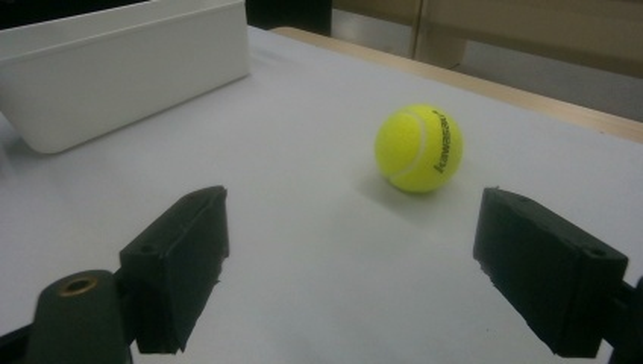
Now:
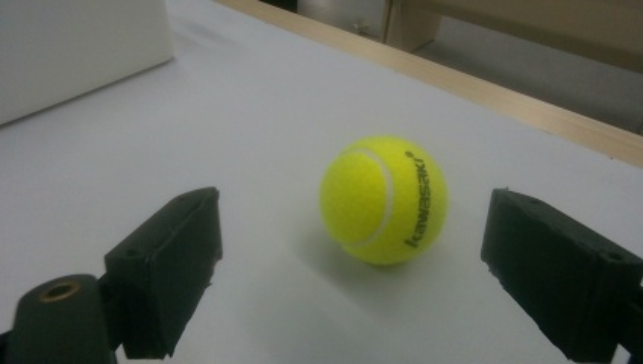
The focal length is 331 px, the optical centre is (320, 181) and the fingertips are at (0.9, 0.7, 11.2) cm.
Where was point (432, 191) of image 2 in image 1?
[451, 134]
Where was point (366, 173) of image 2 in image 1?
[407, 123]
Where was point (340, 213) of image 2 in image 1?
[390, 149]
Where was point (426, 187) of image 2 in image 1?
[447, 130]
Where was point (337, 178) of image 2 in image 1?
[387, 129]
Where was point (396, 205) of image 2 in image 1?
[427, 141]
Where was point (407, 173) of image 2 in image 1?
[434, 122]
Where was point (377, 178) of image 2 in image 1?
[414, 125]
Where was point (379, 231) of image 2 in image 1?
[417, 158]
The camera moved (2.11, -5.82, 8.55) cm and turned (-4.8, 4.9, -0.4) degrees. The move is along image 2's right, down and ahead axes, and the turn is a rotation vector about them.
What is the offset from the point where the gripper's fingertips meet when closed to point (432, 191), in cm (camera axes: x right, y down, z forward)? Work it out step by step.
Match in image 1: (451, 134)
Lens distortion: small
Corrected for the turn = (451, 134) rotated by (4.8, -4.9, 0.4) degrees = (421, 108)
Parallax in y = 108 - 191 = -83 px
Pixels from centre = 108 - 181 = -73 px
Depth = (focal length * move down - pixels from centre * move ahead) / parallax = (331 * (-5.82) - (-73) * 8.55) / (-83) = (-1926.42 - (-624.15)) / (-83) = -1302.27 / (-83) = 15.7 cm
Right of the camera = (x - centre x) * depth / focal length = (432 - 320) * 15.7 / 331 = 5.3 cm
Down from the camera = (y - centre y) * depth / focal length = (191 - 181) * 15.7 / 331 = 0.5 cm
Offset = (right, down, depth) - fingertips = (5.3, 0.5, 15.7) - (0.9, 0.7, 11.2) = (4.4, -0.2, 4.5) cm
Between the fingers? no
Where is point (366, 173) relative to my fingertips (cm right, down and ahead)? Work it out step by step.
Match in image 1: (407, 123)
Lens distortion: small
Corrected for the turn = (407, 123) rotated by (4.8, -4.9, 0.4) degrees = (379, 96)
Parallax in y = 96 - 173 = -77 px
Pixels from centre = 96 - 181 = -85 px
Depth = (focal length * move down - pixels from centre * move ahead) / parallax = (331 * (-5.82) - (-85) * 8.55) / (-77) = (-1926.42 - (-726.75)) / (-77) = -1199.67 / (-77) = 15.6 cm
Right of the camera = (x - centre x) * depth / focal length = (366 - 320) * 15.6 / 331 = 2.2 cm
Down from the camera = (y - centre y) * depth / focal length = (173 - 181) * 15.6 / 331 = -0.4 cm
Offset = (right, down, depth) - fingertips = (2.2, -0.4, 15.6) - (0.9, 0.7, 11.2) = (1.3, -1.1, 4.4) cm
Between the fingers? no
